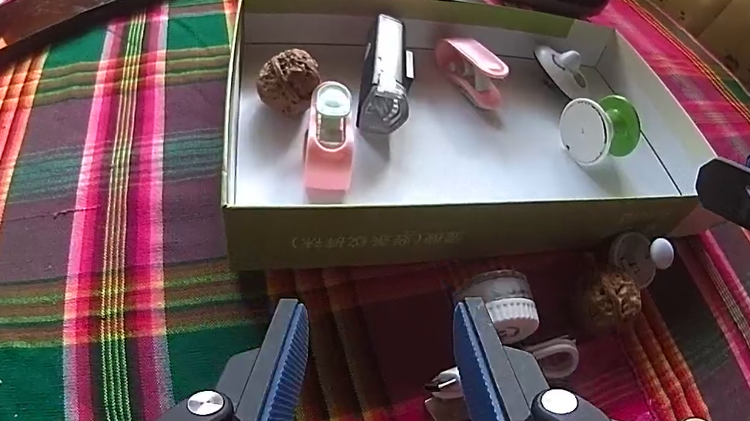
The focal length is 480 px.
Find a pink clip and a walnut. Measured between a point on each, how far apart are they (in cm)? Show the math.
Pink clip: pixel (466, 61), depth ≈ 23.8 cm
Walnut: pixel (286, 82), depth ≈ 19.2 cm
Gap in the image plane ≈ 8.6 cm
Depth gap = 23.8 − 19.2 = 4.6 cm
Distance = √(gap in the image plane² + depth gap²) = √(8.6² + 4.6²) = 9.8 cm
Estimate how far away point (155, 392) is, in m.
0.126
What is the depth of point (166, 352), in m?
0.135
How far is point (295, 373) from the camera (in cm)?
9.9
